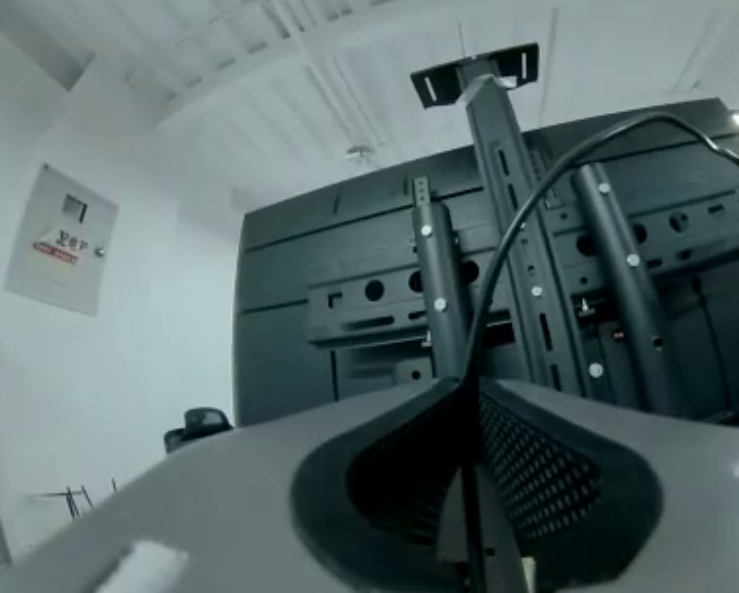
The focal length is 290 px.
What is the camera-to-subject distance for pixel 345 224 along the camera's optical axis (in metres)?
0.57

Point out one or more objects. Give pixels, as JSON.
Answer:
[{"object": "thin black cable", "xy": [587, 147]}]

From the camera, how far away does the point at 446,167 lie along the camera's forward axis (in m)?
0.50

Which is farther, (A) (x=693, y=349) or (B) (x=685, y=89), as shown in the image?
(B) (x=685, y=89)

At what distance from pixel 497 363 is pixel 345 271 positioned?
0.825ft

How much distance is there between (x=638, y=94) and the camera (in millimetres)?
1296

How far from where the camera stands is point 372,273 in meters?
0.42

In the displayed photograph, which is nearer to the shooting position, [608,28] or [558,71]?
[608,28]

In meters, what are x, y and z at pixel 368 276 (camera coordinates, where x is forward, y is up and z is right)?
(0.424, 0.027, -0.002)

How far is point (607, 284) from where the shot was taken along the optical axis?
26.8 cm

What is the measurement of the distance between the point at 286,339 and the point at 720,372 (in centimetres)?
71.7

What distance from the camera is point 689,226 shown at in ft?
0.72

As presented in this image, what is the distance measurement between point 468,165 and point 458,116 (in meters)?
1.73

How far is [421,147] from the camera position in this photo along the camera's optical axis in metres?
2.17

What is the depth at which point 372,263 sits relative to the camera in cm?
42.5

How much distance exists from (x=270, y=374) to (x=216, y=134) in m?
2.10

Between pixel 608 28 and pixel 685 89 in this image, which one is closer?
pixel 608 28

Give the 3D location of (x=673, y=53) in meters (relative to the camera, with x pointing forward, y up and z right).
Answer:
(0.853, 1.627, 1.980)
